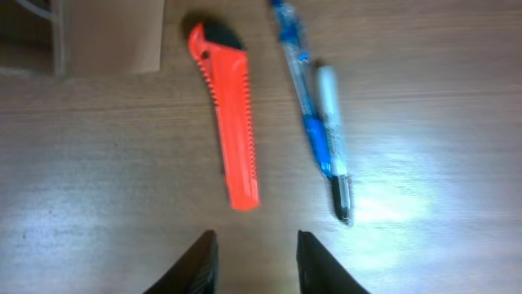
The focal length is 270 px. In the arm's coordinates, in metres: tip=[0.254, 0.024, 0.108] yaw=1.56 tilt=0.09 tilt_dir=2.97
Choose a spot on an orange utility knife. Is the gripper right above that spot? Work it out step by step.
Orange utility knife: at (216, 48)
Spot straight below the gripper: (257, 137)
Error right in the image: about -0.028 m
Error up in the image: about 0.067 m
Image right, in the arm's axes = (cos(yaw), sin(yaw)) = (cos(1.56), sin(1.56)) = (0.011, 1.000)
Image up, in the arm's axes = (-sin(yaw), cos(yaw)) = (-1.000, 0.011)
Move = error right * image right + error up * image up = -0.028 * (0.011, 1.000) + 0.067 * (-1.000, 0.011) = (-0.067, -0.027) m
Target = tip + move = (0.254, 0.024) + (-0.067, -0.027) = (0.187, -0.003) m
Distance to move = sqrt((-0.067)^2 + (-0.027)^2) = 0.072 m
Lined up (within 0.02 m)? 0.072 >= 0.02, so no
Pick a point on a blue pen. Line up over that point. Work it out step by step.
Blue pen: at (292, 40)
Spot straight below the gripper: (257, 137)
Error right in the image: about 0.024 m
Error up in the image: about 0.072 m
Image right, in the arm's axes = (cos(yaw), sin(yaw)) = (cos(1.56), sin(1.56)) = (0.011, 1.000)
Image up, in the arm's axes = (-sin(yaw), cos(yaw)) = (-1.000, 0.011)
Move = error right * image right + error up * image up = 0.024 * (0.011, 1.000) + 0.072 * (-1.000, 0.011) = (-0.072, 0.025) m
Target = tip + move = (0.254, 0.024) + (-0.072, 0.025) = (0.182, 0.049) m
Distance to move = sqrt((-0.072)^2 + 0.025^2) = 0.076 m
Lined up before moving (within 0.02 m)? 0.076 >= 0.02, so no
